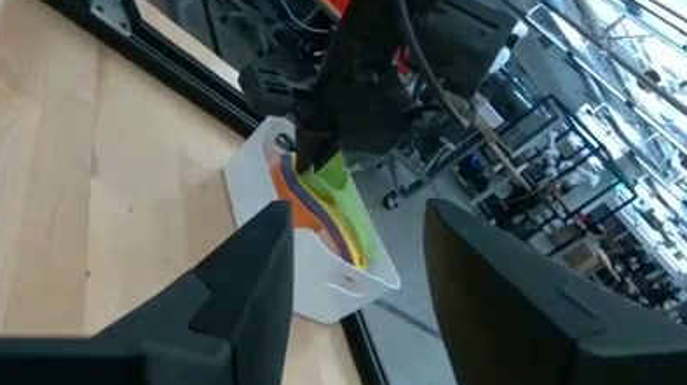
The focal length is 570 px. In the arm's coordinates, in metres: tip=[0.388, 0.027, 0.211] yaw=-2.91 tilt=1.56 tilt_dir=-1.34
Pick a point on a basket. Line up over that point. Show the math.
Basket: pixel (318, 243)
Going straight down, the gripper lands: below the picture
Error right in the picture ≈ 0.140 m
Error up in the picture ≈ 0.305 m
Picture right, in the arm's axes = (cos(yaw), sin(yaw)) = (cos(-2.91), sin(-2.91)) = (-0.973, -0.230)
Picture up, in the arm's axes = (-sin(yaw), cos(yaw)) = (0.230, -0.973)
Move = error right · picture right + error up · picture up = 0.140 · (-0.973, -0.230) + 0.305 · (0.230, -0.973) = (-0.066, -0.329) m
Goal = tip + move = (0.388, 0.027) + (-0.066, -0.329) = (0.322, -0.302) m
Length of the move = √((-0.066)² + (-0.329)²) = 0.336 m
Lined up already (within 0.02 m)? 0.336 ≥ 0.02, so no
